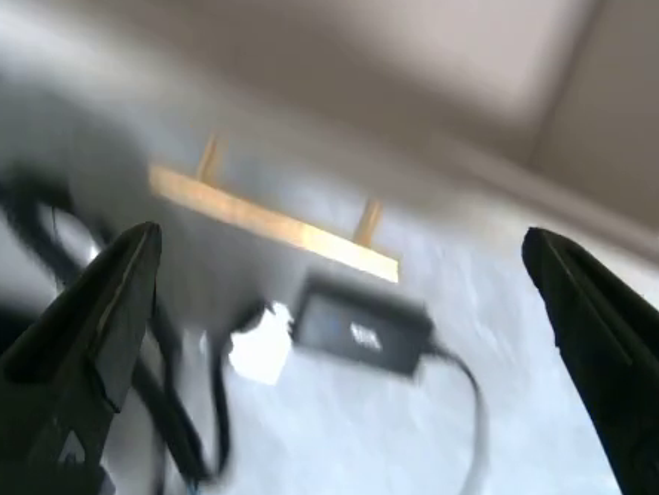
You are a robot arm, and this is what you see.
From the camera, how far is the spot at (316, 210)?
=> Roughly 0.654 m.
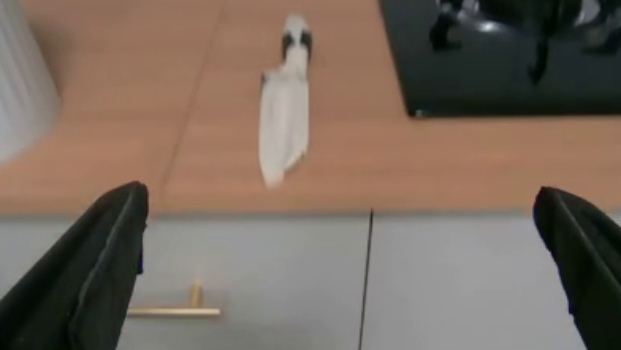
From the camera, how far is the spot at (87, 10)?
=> Roughly 0.628 m.
